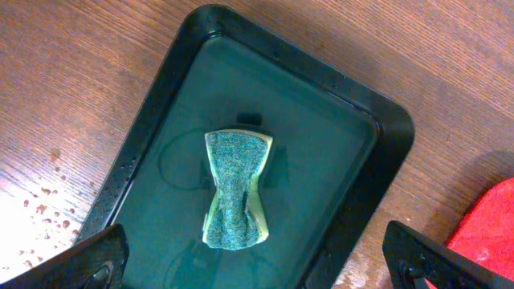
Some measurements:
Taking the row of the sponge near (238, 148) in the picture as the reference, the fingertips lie below it.
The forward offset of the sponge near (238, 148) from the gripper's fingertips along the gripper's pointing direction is 11 cm.
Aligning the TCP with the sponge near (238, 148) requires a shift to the left.
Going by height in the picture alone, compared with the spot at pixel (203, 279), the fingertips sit higher.
